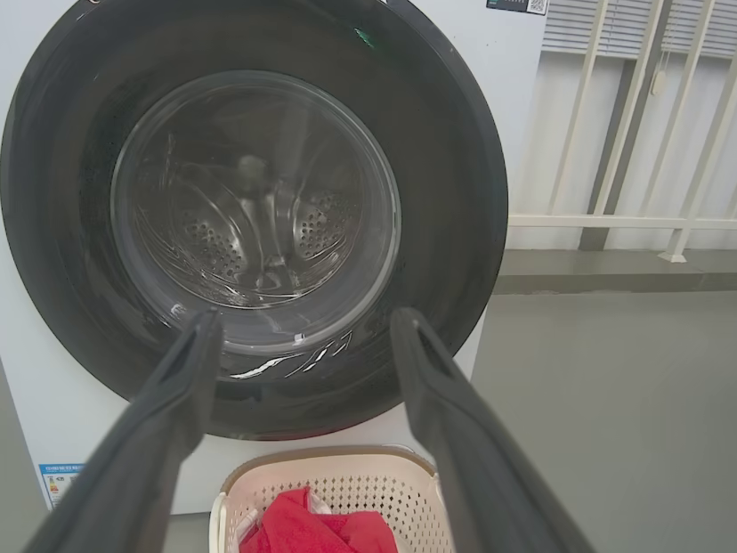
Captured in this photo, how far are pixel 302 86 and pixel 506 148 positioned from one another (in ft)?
0.752

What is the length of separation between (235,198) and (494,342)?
0.989 meters

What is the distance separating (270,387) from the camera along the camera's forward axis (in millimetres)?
520

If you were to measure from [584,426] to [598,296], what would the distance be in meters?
0.844

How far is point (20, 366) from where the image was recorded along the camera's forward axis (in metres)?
0.453

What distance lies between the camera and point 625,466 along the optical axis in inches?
36.24

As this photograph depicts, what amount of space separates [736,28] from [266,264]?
182.4 centimetres

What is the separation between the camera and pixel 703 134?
63.80 inches

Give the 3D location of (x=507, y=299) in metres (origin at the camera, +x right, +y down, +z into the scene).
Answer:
(0.478, 0.082, 1.574)

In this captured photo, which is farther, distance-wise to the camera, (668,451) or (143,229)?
(668,451)

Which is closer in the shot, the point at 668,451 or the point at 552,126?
the point at 668,451

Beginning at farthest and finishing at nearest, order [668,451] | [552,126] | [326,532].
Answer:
[552,126] → [668,451] → [326,532]

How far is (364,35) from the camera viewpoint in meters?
0.394

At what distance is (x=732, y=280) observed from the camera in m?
1.781

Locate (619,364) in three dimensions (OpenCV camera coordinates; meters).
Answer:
(0.703, 0.250, 1.307)

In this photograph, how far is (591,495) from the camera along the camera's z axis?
0.827 metres

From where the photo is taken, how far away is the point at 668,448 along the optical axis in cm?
99.8

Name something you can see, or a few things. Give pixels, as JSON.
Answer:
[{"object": "white railing", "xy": [671, 119]}, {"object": "door", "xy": [57, 162]}]
